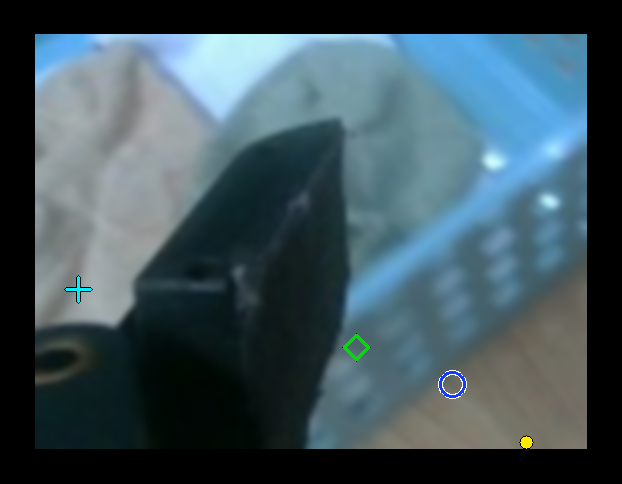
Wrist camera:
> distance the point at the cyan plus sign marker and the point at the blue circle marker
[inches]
4.1
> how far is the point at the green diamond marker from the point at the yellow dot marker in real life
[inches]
2.6
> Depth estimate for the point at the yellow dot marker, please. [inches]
9.2
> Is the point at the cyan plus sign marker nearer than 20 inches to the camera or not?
Yep.
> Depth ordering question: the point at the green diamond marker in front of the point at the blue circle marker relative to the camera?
Yep.
